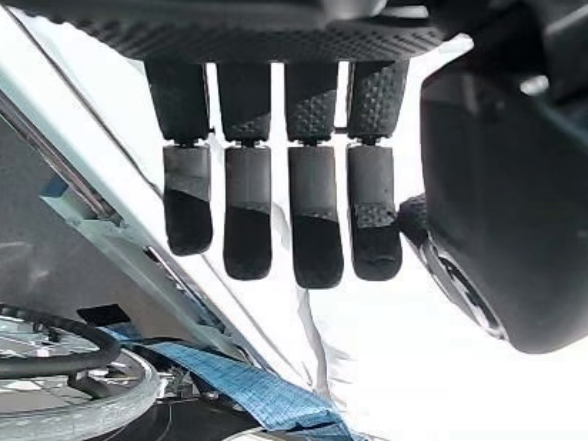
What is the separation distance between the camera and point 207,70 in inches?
5.18

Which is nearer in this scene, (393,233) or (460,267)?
(460,267)

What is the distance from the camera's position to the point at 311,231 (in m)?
0.14

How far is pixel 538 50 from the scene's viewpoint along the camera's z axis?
5.3 cm

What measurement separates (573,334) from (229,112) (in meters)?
0.10

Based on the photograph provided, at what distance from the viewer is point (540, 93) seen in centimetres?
5.3

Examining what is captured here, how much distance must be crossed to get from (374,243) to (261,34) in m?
0.08

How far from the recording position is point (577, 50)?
0.05 m

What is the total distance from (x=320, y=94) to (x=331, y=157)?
2.1cm

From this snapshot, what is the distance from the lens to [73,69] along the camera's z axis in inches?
8.52

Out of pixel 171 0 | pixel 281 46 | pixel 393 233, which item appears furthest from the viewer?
pixel 393 233

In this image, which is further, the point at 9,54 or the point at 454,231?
the point at 9,54

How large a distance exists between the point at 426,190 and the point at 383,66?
0.05m

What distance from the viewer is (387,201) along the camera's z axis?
0.14 meters

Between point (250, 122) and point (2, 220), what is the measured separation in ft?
2.48

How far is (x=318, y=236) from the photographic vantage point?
0.14 metres

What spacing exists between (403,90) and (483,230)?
0.215 feet

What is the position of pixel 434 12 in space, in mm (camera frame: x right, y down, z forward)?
(20, -30, 62)

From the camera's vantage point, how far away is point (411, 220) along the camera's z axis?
126 millimetres

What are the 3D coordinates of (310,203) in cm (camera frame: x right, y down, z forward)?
(0.5, -0.6, 13.9)

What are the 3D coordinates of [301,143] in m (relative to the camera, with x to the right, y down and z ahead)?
(0.003, -0.025, 0.139)

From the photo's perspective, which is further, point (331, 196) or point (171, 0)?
point (331, 196)

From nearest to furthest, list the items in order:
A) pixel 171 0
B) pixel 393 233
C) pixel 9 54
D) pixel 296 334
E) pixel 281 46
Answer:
pixel 171 0 < pixel 281 46 < pixel 393 233 < pixel 9 54 < pixel 296 334
